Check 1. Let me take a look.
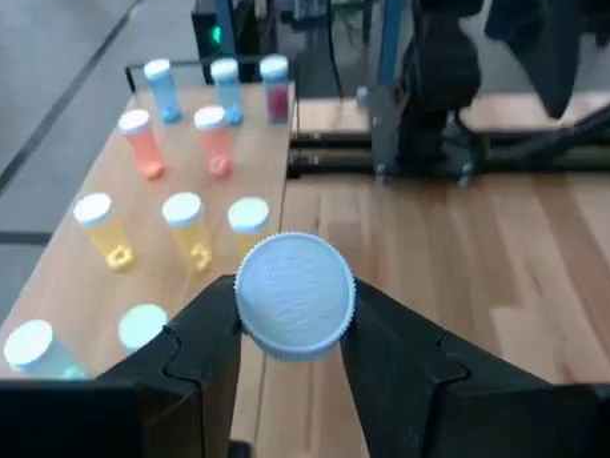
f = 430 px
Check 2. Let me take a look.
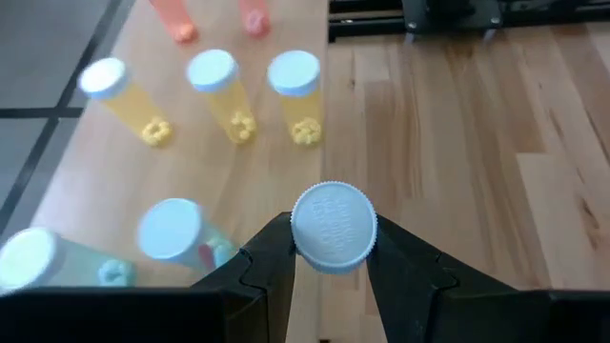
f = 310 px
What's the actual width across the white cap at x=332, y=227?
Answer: 2.7 centimeters
